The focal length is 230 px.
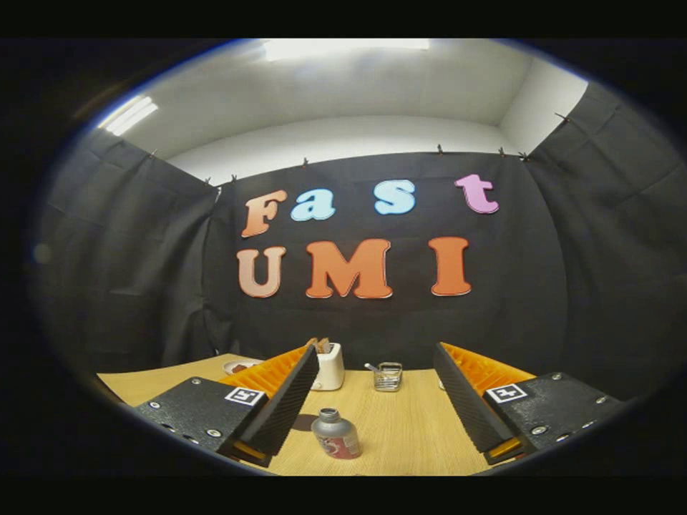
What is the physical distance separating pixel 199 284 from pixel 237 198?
601mm

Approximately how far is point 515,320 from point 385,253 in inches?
25.23

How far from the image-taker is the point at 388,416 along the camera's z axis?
0.448 meters

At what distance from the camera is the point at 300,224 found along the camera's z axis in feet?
3.530

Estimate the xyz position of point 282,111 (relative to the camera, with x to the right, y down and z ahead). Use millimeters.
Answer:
(-631, -1592, 1765)

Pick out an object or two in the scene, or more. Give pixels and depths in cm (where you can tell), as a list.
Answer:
- small grey bottle [336,434]: 27.1 cm
- wooden table [406,429]: 37.2 cm
- white toaster [328,366]: 62.1 cm
- clear glass cup [388,376]

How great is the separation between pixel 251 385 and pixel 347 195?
3.421 feet

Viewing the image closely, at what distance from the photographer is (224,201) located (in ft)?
4.161

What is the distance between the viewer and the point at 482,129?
1.594 m

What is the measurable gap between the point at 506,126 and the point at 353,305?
231.8 centimetres

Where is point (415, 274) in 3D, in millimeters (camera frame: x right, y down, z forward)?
(281, 75, 887)

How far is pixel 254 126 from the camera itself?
6.330ft

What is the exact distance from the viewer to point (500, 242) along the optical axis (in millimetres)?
827

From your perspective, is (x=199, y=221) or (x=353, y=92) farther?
(x=353, y=92)

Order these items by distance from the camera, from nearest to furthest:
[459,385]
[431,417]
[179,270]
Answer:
[459,385], [431,417], [179,270]

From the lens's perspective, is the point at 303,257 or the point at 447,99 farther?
the point at 447,99

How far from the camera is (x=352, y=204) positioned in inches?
40.62

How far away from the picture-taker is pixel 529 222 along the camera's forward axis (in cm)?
78.8
